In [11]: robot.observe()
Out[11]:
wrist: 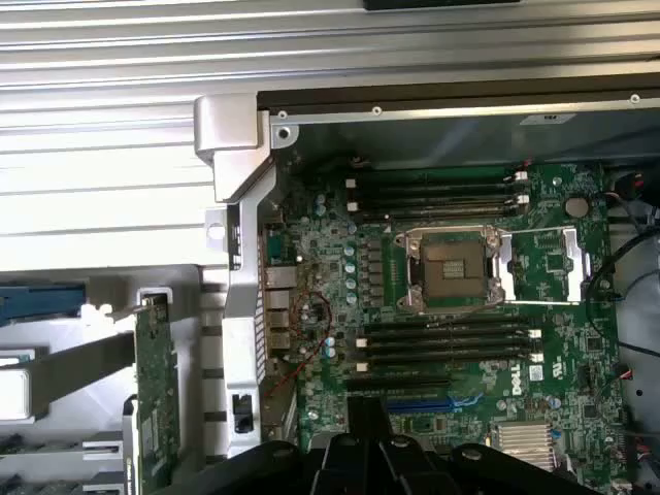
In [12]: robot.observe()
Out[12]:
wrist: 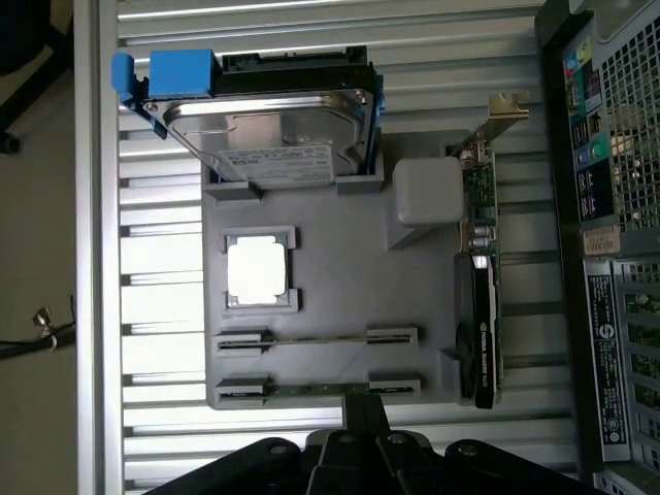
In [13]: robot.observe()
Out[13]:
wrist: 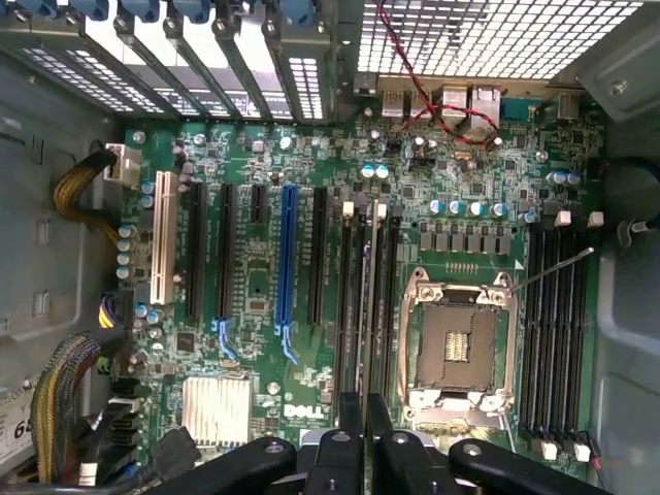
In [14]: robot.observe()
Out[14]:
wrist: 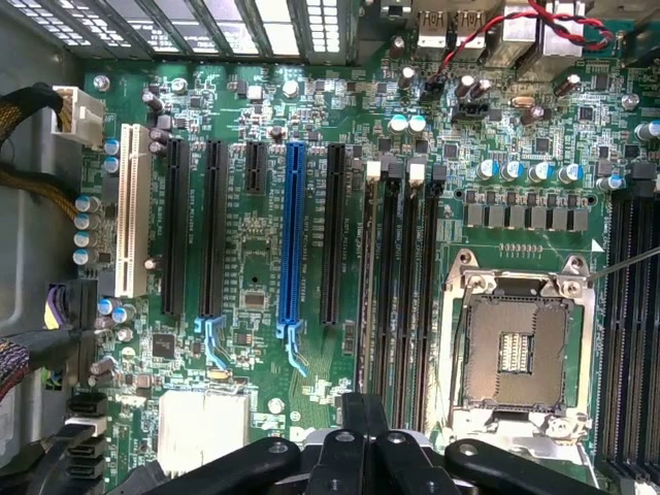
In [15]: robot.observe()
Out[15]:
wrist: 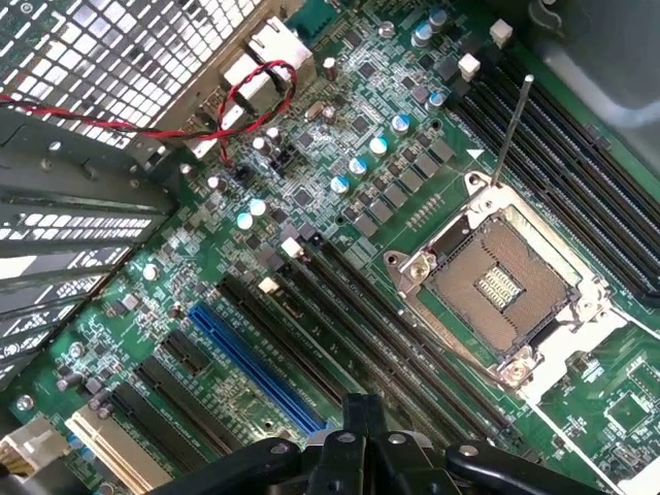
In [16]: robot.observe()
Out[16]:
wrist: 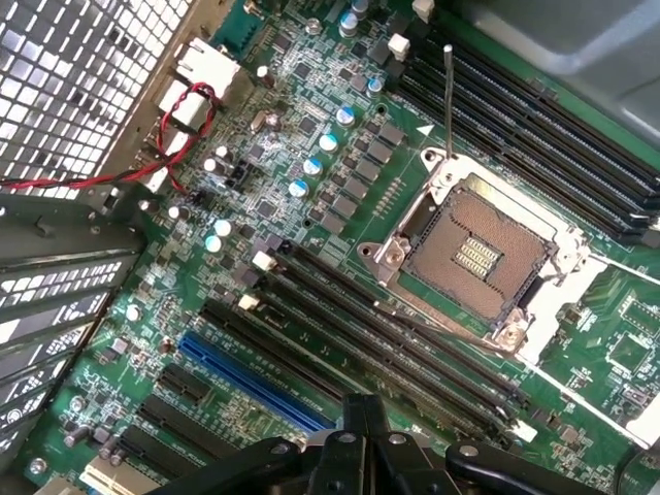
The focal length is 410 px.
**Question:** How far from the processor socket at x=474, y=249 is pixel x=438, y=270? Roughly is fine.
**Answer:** Around 2 centimeters

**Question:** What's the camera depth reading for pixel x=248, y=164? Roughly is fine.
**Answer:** Around 19 centimeters

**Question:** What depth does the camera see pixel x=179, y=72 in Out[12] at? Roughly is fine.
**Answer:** Around 17 centimeters

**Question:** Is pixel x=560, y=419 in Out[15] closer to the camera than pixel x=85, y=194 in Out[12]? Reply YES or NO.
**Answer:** YES

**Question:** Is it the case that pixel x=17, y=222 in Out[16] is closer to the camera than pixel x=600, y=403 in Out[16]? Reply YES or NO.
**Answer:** YES

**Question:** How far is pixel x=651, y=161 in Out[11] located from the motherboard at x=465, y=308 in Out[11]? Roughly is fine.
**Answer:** Around 21 centimeters

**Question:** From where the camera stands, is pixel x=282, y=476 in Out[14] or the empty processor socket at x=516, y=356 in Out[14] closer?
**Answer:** Pixel x=282, y=476 in Out[14]

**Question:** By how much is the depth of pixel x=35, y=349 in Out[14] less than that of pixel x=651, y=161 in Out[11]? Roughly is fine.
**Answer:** 21 centimeters

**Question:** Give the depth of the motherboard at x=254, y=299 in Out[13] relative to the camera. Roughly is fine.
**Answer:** Around 28 centimeters

